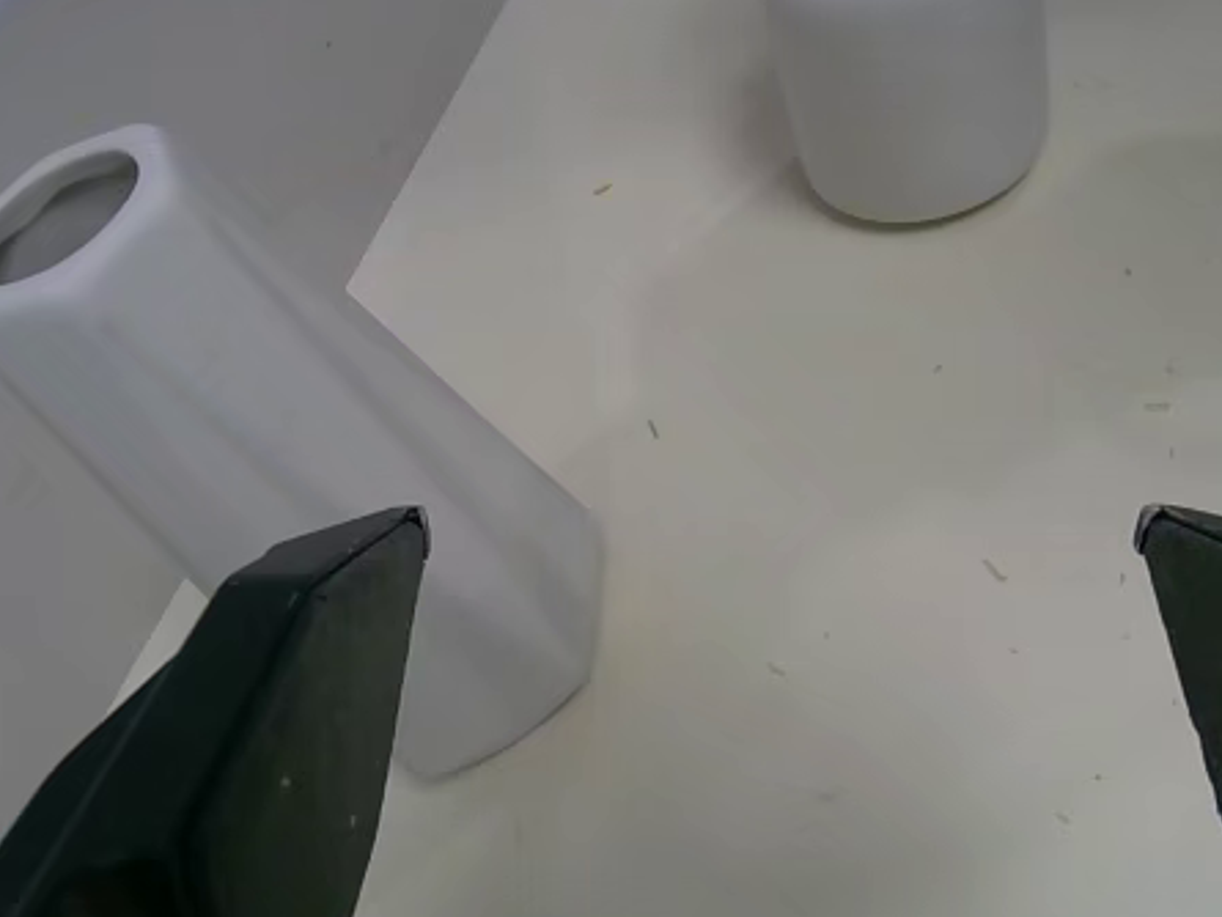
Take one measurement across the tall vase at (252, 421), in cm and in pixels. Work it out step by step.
Actual size ≈ 15.4 cm
Endpoints: (2, 196), (563, 701)
Apparent size = √((563 − 2)² + (701 − 196)²) = 755 px
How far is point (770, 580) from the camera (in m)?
0.261
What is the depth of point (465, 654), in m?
0.240
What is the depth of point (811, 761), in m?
0.233
